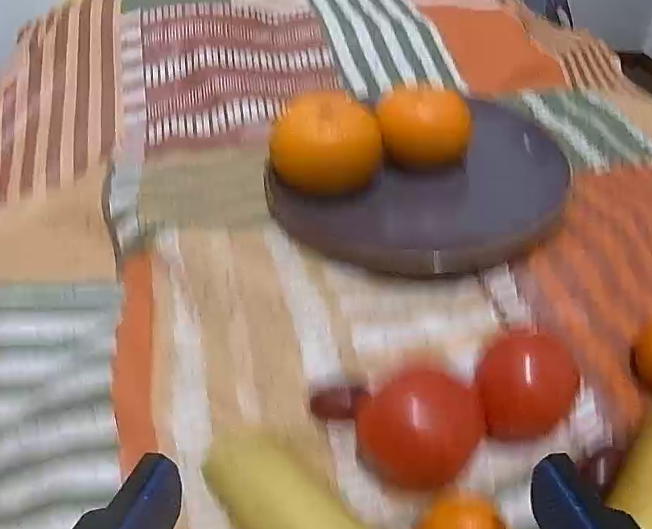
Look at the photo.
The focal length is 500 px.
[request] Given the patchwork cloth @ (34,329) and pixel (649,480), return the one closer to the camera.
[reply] pixel (649,480)
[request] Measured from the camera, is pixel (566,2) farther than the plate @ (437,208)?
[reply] yes
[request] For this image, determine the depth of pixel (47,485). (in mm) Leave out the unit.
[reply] 182
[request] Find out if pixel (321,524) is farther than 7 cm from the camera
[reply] yes
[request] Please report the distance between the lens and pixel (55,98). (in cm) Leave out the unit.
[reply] 37.7
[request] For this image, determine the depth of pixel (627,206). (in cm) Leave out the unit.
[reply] 27.0
